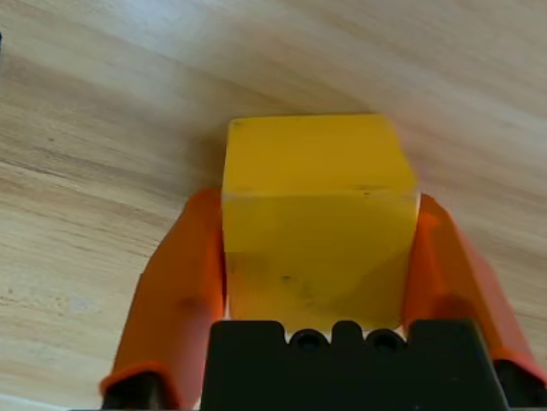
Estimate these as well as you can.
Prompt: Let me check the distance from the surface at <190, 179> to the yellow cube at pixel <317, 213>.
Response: around 4.8 centimetres

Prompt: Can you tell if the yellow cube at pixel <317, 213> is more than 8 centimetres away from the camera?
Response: yes

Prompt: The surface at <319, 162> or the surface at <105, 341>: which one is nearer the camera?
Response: the surface at <319, 162>

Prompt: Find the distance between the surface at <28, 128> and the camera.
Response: around 13.7 centimetres

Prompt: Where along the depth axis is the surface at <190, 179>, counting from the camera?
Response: around 14.7 centimetres

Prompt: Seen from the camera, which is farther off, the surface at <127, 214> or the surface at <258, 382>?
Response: the surface at <127, 214>

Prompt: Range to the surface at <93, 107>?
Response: around 13.4 centimetres

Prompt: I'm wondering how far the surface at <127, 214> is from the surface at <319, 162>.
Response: around 6.4 centimetres

